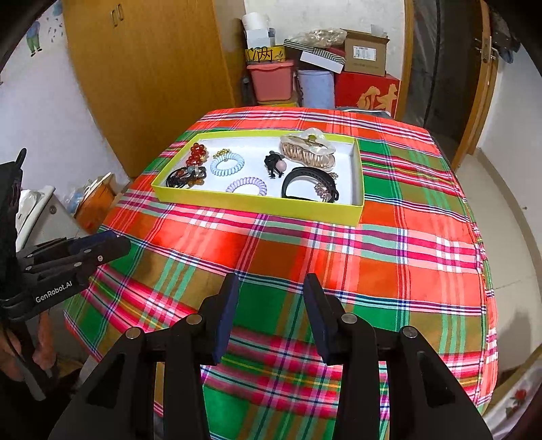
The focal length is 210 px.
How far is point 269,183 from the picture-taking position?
0.275 metres

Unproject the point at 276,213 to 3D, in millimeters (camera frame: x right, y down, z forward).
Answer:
(7, -16, 236)

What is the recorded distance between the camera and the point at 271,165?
27.4cm

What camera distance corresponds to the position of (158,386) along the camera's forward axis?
0.436 feet

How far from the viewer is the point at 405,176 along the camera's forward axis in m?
0.264

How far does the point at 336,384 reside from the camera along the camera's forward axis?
0.420 feet

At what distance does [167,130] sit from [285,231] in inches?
35.64

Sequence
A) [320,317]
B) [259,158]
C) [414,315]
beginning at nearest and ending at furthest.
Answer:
[320,317]
[414,315]
[259,158]

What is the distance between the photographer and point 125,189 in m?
1.059

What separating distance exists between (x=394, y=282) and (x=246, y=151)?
0.950 ft

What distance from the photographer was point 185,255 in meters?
0.222

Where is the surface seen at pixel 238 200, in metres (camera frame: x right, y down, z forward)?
(-0.035, -0.031, 0.233)

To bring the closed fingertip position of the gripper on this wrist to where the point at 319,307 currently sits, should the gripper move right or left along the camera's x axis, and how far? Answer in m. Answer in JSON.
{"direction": "right", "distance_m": 0.021}

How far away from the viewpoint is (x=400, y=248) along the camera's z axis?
195mm

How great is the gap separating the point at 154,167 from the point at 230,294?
35.6cm

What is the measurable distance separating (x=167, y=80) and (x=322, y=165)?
0.788 meters

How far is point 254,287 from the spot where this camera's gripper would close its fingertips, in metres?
0.068

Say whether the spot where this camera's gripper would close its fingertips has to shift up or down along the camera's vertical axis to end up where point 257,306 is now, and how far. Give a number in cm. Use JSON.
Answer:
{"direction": "down", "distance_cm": 3.6}

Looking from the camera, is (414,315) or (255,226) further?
(255,226)

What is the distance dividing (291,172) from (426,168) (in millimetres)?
245

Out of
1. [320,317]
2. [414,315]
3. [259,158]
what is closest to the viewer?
[320,317]

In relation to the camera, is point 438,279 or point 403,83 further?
point 403,83

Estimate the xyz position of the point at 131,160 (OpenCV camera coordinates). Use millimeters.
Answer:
(-808, -391, 980)

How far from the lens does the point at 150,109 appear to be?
2.374ft

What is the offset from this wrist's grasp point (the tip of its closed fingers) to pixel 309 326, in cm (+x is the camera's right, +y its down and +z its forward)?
(3.3, 5.0, 3.5)

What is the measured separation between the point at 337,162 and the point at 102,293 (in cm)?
38.1

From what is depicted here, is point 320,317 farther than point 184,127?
No
